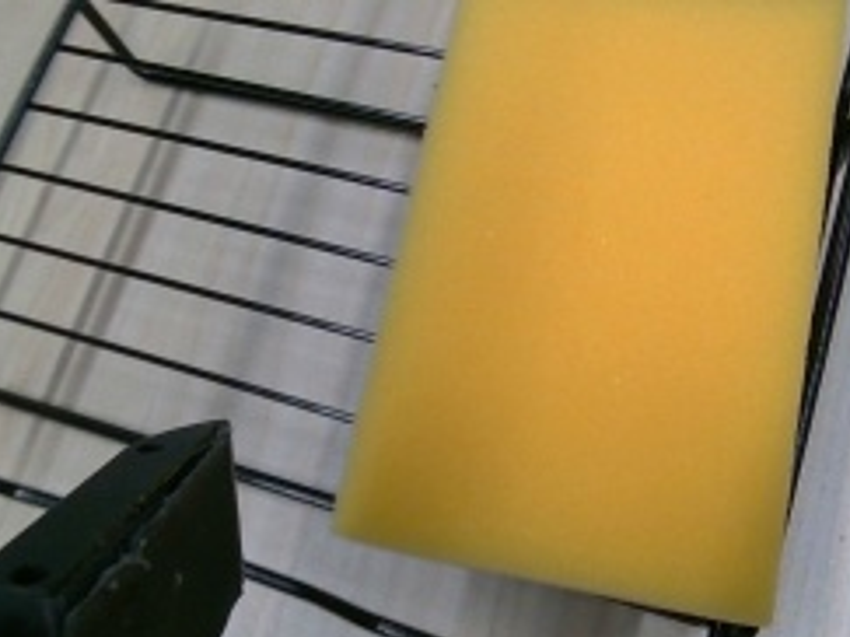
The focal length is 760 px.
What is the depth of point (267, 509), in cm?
19.4
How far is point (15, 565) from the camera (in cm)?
6.4
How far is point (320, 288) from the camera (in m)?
0.207
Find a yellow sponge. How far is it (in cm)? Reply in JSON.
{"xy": [606, 299], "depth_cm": 12.9}
